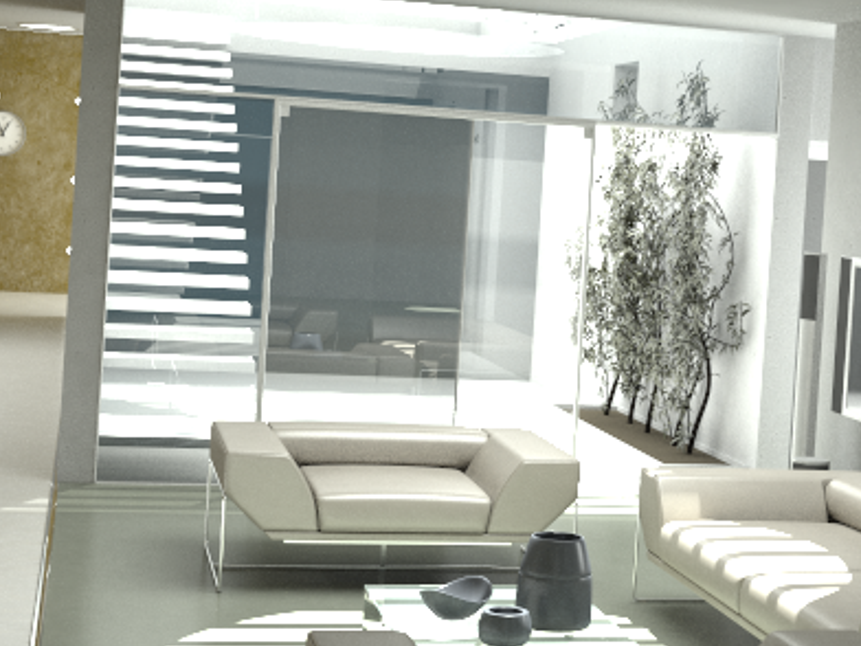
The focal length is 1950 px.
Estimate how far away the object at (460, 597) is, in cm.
675.0
